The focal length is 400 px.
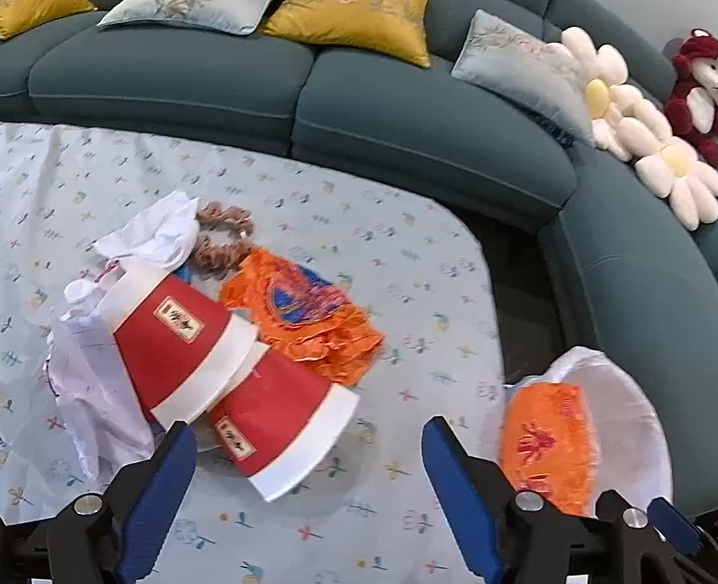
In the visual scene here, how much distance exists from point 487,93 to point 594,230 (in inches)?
17.42

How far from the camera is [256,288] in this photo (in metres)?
0.318

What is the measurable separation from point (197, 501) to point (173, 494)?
162 millimetres

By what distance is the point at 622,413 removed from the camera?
39.0cm

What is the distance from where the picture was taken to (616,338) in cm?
63.4

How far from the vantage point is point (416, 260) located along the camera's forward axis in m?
0.411

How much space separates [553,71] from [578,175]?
1.035 feet

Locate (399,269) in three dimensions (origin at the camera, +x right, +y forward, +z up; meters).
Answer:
(0.041, 0.395, 0.023)

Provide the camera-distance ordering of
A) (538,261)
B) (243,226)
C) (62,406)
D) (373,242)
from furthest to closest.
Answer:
(538,261)
(373,242)
(243,226)
(62,406)

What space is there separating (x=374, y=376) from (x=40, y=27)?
4.427ft

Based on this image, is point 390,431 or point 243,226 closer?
point 390,431

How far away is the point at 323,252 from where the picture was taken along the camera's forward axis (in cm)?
37.9

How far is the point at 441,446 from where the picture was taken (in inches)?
4.08

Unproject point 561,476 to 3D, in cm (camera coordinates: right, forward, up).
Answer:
(15.4, 24.2, -13.1)

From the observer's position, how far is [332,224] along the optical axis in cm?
40.7

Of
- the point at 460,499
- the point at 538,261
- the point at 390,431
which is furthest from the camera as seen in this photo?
the point at 538,261

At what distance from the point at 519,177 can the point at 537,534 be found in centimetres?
93.3

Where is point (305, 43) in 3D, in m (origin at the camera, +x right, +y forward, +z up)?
(-0.114, 0.863, 0.637)

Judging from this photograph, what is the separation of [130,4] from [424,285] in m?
1.010

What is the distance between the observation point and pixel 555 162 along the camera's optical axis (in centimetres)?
87.9

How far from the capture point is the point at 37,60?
2.060ft

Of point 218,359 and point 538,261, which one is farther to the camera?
point 538,261

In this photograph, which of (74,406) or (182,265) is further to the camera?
(182,265)
